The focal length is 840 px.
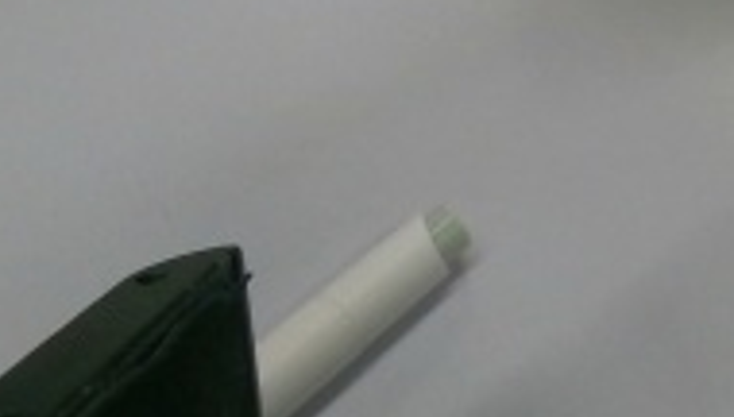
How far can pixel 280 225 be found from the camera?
0.17 m

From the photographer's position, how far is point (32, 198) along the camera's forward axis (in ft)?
0.60

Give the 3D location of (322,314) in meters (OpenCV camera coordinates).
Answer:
(-0.007, 0.019, 0.149)

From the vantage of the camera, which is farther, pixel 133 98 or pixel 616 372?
pixel 133 98

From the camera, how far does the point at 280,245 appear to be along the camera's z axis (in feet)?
0.56

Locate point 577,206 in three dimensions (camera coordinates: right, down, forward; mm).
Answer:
(43, 0, 167)

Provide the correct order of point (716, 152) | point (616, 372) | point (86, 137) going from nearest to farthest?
1. point (616, 372)
2. point (716, 152)
3. point (86, 137)

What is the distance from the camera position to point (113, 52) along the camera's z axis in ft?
0.67

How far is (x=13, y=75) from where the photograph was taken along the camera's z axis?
0.20 m

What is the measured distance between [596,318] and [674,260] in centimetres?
2.1

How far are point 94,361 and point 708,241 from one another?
0.408 ft

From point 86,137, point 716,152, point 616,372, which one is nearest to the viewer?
point 616,372

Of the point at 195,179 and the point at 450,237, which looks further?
the point at 195,179

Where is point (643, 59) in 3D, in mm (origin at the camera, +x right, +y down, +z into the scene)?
(64, -35, 187)

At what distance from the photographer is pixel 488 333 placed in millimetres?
154

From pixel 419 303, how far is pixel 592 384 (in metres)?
0.04

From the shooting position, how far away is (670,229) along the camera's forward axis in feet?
0.53

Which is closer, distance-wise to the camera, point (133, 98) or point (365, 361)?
point (365, 361)

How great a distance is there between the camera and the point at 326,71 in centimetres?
19.4

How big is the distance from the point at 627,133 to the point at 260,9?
0.09m

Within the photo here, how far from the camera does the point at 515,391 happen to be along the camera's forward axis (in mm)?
147

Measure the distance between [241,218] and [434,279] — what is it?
0.142 feet

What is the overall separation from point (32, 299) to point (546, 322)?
0.315 ft
